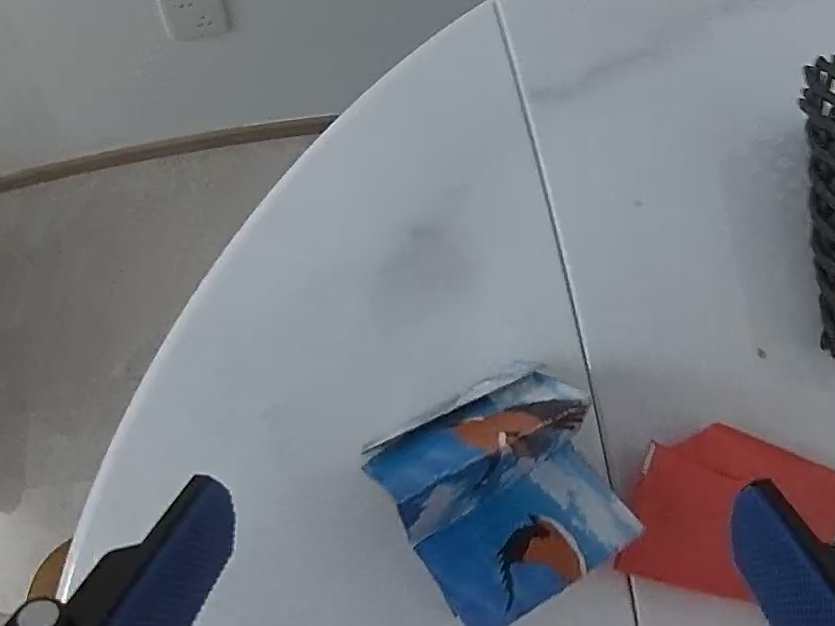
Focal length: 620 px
Query: Suppose the image were accidentally flipped left-to-right. On which side of centre would the plain red packet near [701, 520] then be, right or left?
Result: Left.
Query: If the image is given a quarter turn counterclockwise, would the plain red packet near [701, 520] end up above or below the blue wrapper?
Result: Above.
